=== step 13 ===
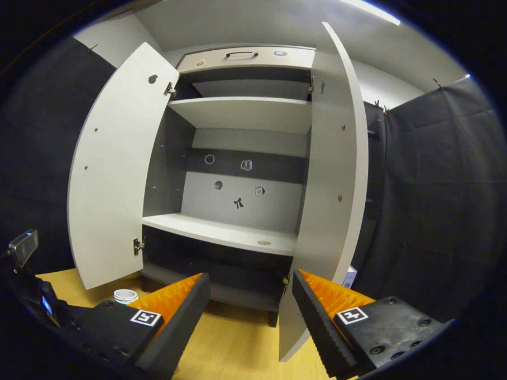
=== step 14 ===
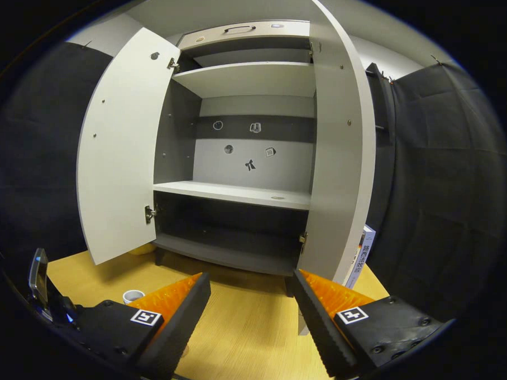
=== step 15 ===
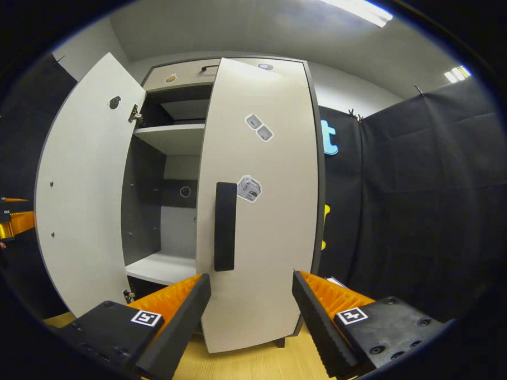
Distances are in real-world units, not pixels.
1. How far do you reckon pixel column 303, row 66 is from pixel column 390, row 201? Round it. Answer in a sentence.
The direct distance between pixel column 303, row 66 and pixel column 390, row 201 works out to 92cm.
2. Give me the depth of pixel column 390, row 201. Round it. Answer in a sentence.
Measured from the camera, pixel column 390, row 201 is 81cm away.
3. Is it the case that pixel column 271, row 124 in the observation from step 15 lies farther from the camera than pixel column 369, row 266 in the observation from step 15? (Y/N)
N.
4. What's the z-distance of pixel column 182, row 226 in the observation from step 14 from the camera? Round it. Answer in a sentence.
In camera coordinates, pixel column 182, row 226 in the observation from step 14 has a depth of 73cm.
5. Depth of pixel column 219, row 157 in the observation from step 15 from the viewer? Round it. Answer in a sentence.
Seen from the camera, pixel column 219, row 157 in the observation from step 15 lies at a depth of 32cm.
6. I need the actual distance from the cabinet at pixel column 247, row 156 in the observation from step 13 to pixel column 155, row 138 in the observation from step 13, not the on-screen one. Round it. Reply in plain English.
Straight-line distance, the cabinet at pixel column 247, row 156 in the observation from step 13 to pixel column 155, row 138 in the observation from step 13: 36cm.
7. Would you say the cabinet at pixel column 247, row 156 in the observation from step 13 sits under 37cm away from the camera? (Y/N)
N.
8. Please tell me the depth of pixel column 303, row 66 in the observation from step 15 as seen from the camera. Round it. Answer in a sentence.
Measured from the camera, pixel column 303, row 66 in the observation from step 15 is 42cm away.
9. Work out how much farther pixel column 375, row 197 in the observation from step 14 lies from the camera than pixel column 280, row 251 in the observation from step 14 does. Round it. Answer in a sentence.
Along the viewing axis, pixel column 375, row 197 in the observation from step 14 lies beyond pixel column 280, row 251 in the observation from step 14 by 31cm.
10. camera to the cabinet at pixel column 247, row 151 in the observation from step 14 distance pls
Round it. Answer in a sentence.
From the lens, the cabinet at pixel column 247, row 151 in the observation from step 14 is about 69cm away.
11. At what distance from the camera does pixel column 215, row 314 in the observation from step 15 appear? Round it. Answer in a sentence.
The depth at pixel column 215, row 314 in the observation from step 15 is 29cm.
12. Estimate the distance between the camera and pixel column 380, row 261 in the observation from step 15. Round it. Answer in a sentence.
Measured from the camera, pixel column 380, row 261 in the observation from step 15 is 80cm away.
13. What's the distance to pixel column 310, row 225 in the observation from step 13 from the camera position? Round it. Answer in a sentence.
Pixel column 310, row 225 in the observation from step 13 is at a depth of 32cm.
